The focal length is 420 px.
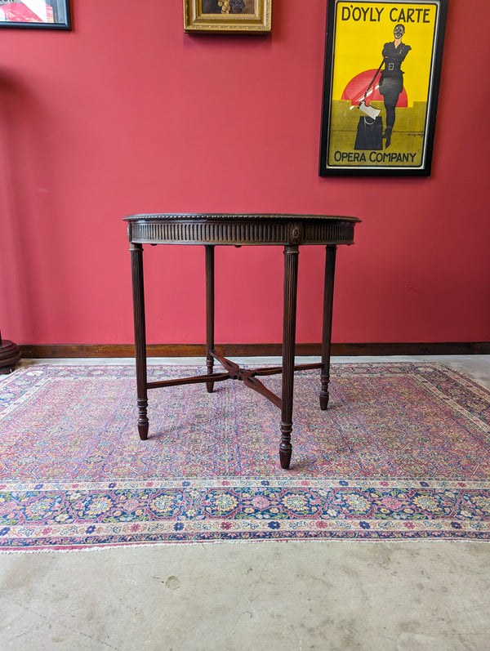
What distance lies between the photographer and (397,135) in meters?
3.02

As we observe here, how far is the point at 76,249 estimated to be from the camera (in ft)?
10.2

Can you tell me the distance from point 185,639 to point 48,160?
3.03 m

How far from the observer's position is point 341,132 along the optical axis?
2.99 meters

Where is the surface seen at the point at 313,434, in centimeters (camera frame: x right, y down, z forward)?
(34, 53, 206)

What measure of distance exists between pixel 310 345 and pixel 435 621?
7.55 ft

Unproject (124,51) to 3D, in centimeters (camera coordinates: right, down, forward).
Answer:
(-82, -187, 286)

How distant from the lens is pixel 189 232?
162 centimetres

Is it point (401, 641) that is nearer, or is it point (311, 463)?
point (401, 641)

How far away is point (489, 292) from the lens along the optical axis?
10.9 feet

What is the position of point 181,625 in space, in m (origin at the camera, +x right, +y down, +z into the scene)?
(-0.16, 0.75, 1.05)

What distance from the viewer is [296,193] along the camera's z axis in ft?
10.1

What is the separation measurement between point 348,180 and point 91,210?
190cm

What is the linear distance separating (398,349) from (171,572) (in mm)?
2607

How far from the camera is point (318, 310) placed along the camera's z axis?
3.27 metres

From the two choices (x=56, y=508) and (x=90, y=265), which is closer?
(x=56, y=508)

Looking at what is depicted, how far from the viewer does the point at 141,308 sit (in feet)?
6.36

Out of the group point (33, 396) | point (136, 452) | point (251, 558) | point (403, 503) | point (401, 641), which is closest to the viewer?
point (401, 641)

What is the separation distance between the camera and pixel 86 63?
2869 millimetres

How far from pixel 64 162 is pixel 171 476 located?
2.41m

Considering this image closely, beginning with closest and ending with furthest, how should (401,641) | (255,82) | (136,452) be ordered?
(401,641)
(136,452)
(255,82)

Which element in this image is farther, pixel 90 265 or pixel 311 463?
pixel 90 265

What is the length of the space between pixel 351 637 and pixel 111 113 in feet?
10.4
